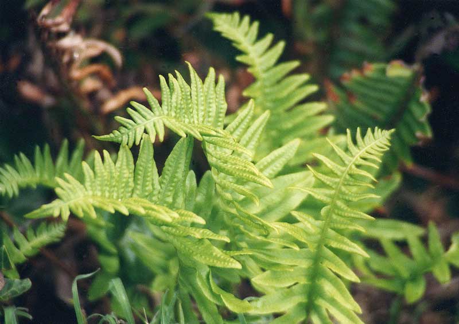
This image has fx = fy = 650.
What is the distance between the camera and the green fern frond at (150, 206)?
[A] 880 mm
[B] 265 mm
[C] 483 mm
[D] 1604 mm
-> C
